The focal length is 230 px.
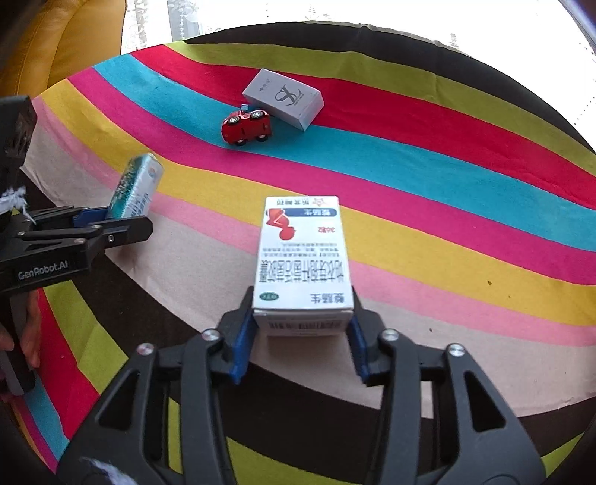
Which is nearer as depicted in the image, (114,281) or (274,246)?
(274,246)

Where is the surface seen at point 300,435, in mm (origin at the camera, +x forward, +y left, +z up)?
(93, -1, -103)

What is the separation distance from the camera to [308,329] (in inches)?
4.05

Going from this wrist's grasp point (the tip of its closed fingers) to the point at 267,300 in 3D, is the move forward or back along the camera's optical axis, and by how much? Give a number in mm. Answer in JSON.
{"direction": "back", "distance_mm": 40}

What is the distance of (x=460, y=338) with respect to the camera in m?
0.119

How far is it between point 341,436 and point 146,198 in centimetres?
22.7

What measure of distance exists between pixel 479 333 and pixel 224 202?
0.770 ft

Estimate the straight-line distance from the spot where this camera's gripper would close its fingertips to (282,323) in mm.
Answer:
35

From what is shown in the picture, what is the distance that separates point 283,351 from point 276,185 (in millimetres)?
138

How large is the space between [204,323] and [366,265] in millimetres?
118

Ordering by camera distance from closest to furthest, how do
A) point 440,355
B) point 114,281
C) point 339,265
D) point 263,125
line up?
point 440,355
point 339,265
point 114,281
point 263,125

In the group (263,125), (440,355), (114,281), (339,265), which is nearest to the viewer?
(440,355)

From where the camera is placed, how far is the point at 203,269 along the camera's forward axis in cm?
16.1

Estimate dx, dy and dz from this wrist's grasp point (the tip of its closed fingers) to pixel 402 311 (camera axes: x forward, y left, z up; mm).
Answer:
(7, -68, -8)

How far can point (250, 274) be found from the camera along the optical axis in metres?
0.158

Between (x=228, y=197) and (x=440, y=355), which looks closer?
(x=440, y=355)

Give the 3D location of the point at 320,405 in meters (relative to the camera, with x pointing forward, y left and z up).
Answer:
(0.104, -0.013, -0.088)

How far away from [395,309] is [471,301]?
0.068 meters

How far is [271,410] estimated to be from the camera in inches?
4.02

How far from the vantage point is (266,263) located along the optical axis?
3.90 inches

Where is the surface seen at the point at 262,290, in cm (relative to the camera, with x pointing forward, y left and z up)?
(9.2, 1.5, -1.9)

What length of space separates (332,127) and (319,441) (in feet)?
0.915

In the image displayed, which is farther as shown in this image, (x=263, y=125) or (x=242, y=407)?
(x=263, y=125)

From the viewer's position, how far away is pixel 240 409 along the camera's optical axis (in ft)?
0.334

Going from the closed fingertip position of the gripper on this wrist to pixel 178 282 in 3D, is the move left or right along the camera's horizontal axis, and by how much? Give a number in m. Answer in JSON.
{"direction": "left", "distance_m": 0.091}

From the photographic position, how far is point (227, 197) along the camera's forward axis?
0.198 meters

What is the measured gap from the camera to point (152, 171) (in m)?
0.167
